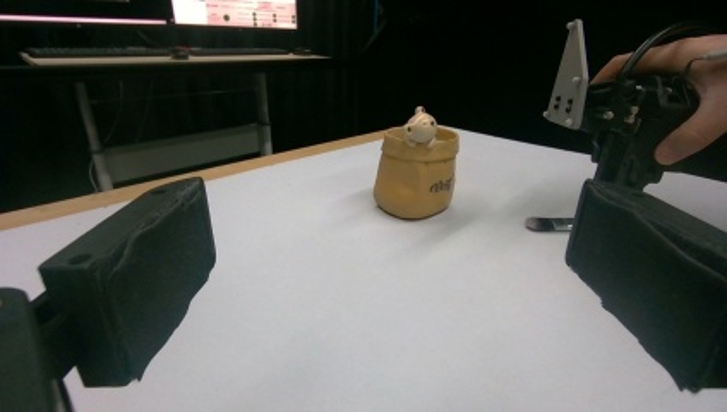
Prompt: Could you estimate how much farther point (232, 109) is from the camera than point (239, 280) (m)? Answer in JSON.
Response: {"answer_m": 1.664}

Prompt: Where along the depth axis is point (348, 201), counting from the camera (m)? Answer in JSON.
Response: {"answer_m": 0.415}

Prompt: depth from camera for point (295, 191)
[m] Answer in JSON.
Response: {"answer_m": 0.440}

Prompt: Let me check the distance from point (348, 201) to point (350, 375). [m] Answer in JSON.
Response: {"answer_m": 0.236}

